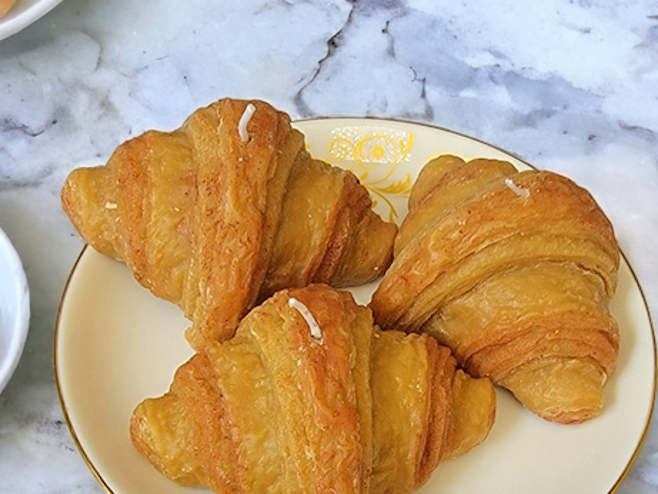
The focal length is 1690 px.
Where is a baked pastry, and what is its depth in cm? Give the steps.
Position in the image: (313, 419)
Endpoints: (130, 433), (493, 404)
Apparent span = √((493 − 130)² + (433 − 404)²) = 364 px
Physical span ≈ 9.2 cm
Depth = focal length × physical span ÷ apparent span = 1690 × 9.2 ÷ 364 = 42.7 cm
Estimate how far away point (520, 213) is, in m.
0.448
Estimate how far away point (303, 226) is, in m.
0.465
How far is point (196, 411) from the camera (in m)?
0.432
